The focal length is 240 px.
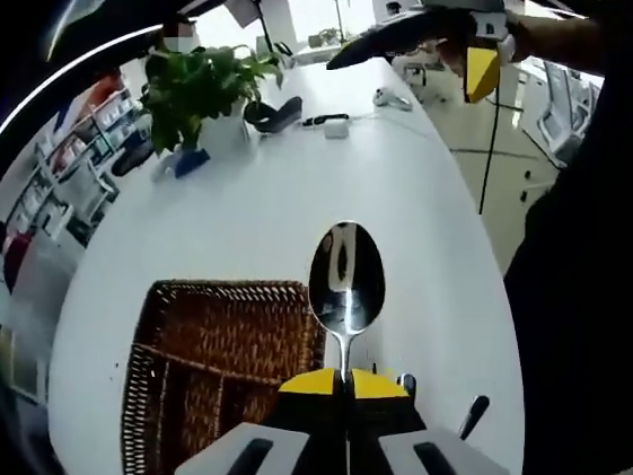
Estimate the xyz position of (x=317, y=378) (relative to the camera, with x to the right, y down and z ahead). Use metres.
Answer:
(-0.001, 0.062, 0.092)

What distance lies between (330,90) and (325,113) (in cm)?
25.6

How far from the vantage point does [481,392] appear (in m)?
0.15

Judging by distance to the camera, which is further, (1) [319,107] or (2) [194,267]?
(1) [319,107]

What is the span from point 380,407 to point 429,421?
0.16m

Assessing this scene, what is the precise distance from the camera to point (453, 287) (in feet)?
0.77

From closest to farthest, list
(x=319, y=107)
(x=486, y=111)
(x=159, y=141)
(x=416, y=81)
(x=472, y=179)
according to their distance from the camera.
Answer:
(x=159, y=141) → (x=319, y=107) → (x=472, y=179) → (x=486, y=111) → (x=416, y=81)

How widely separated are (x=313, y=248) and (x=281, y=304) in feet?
0.29

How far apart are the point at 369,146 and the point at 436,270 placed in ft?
0.99

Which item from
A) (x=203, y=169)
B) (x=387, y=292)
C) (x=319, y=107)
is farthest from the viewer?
(x=319, y=107)

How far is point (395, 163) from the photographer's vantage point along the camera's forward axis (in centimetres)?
39.7

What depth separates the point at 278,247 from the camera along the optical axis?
13.12 inches

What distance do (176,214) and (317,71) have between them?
44.73 inches

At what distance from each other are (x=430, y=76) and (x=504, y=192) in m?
3.09

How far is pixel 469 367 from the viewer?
0.17 m

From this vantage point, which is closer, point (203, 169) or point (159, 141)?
point (159, 141)

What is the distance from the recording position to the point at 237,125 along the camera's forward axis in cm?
56.2

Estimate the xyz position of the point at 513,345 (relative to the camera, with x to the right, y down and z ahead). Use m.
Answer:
(0.208, 0.114, 0.168)

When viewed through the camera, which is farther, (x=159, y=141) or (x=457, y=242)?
(x=159, y=141)

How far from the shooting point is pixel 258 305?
275 millimetres

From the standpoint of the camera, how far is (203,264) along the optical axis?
35.1 cm

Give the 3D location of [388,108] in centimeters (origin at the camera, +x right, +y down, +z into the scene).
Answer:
(18.6, -35.7, 56.3)

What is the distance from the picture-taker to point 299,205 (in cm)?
37.9
